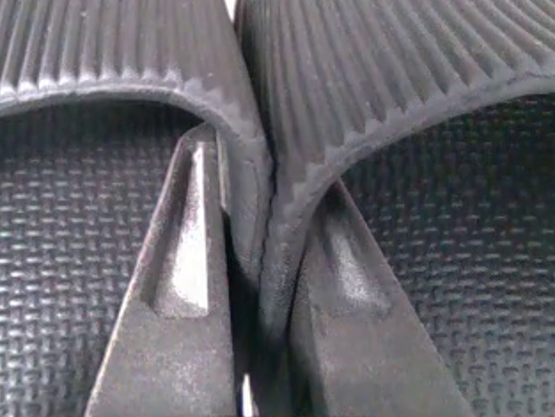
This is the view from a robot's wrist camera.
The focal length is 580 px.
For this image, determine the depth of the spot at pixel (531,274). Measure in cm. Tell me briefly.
Maybe 12.0 cm.

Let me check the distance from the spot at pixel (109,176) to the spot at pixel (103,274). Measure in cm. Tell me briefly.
Around 2.2 cm, point to point.

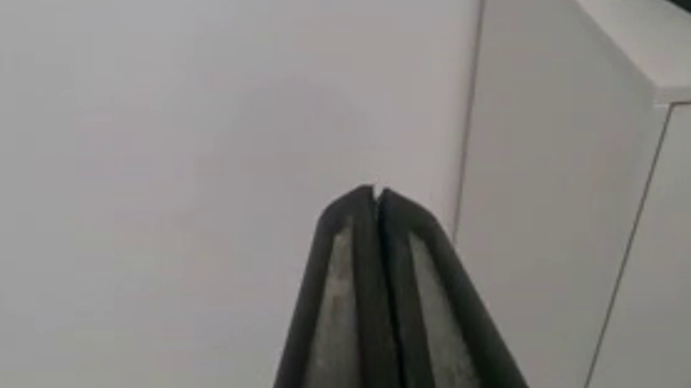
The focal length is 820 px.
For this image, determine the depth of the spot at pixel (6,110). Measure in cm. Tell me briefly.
Maybe 73.5 cm.

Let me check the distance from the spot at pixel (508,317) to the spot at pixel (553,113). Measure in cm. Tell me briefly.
Around 21.4 cm, point to point.

